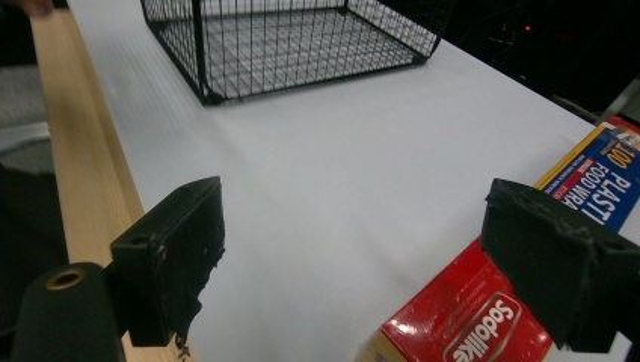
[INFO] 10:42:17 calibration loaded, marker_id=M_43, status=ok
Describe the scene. A white tabletop with a wooden edge strip on the left fills most of the view, with a black wire basket standing near the back. A long red, blue and yellow box of plastic food wrap lies at the right. Two dark gripper fingers reach in from the left and right sides.
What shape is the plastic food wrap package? It is a long, narrow rectangular box.
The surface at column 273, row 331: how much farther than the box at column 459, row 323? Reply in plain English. Subtracting the depth of the box at column 459, row 323 from that of the surface at column 273, row 331 gives 35 millimetres.
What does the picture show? A gripper's dark fingers are over a white table holding a box of plastic food wrap and a black wire basket.
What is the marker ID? The marker ID is M_43.
